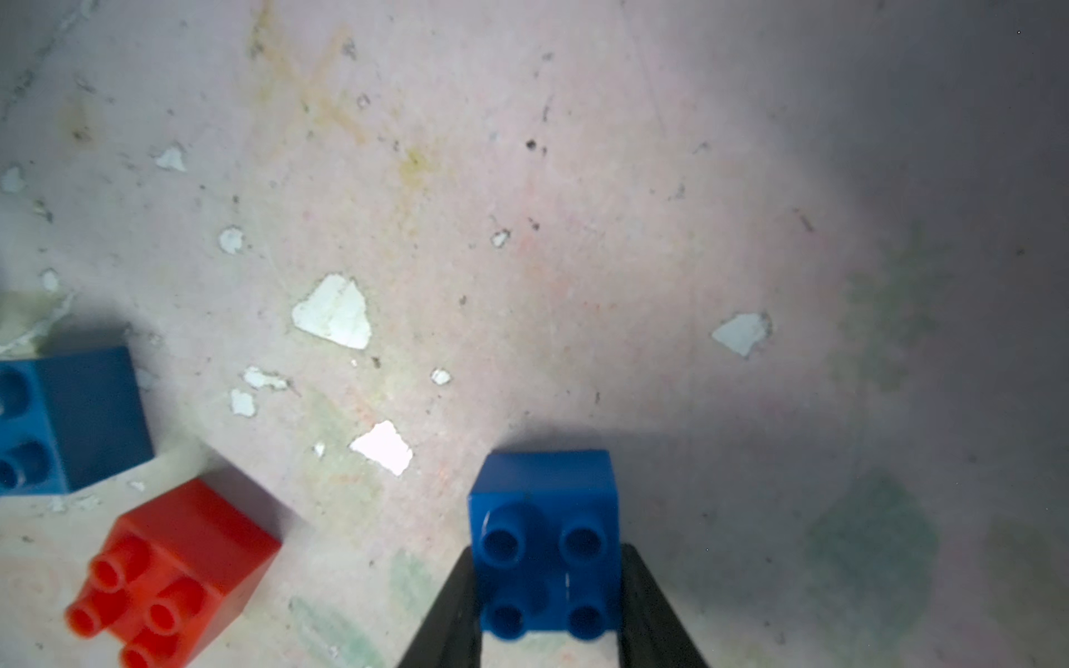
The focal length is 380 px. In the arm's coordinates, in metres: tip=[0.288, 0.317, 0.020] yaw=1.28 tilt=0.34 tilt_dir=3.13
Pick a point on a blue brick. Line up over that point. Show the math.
Blue brick: at (543, 502)
Spot straight below the gripper: (540, 557)
Gap right in the picture ~ 0.002 m
Gap up in the picture ~ 0.021 m
Picture right, in the arm's axes = (cos(yaw), sin(yaw)) = (cos(1.28), sin(1.28)) = (0.287, 0.958)
Picture up, in the arm's axes = (-sin(yaw), cos(yaw)) = (-0.958, 0.287)
Move = gap right * picture right + gap up * picture up = 0.002 * (0.287, 0.958) + 0.021 * (-0.958, 0.287) = (-0.020, 0.008) m
Goal = tip + move = (0.288, 0.317) + (-0.020, 0.008) = (0.268, 0.325) m
Length of the move = sqrt((-0.020)**2 + 0.008**2) = 0.022 m
Already lined up (within 0.02 m)? 0.022 >= 0.02, so no
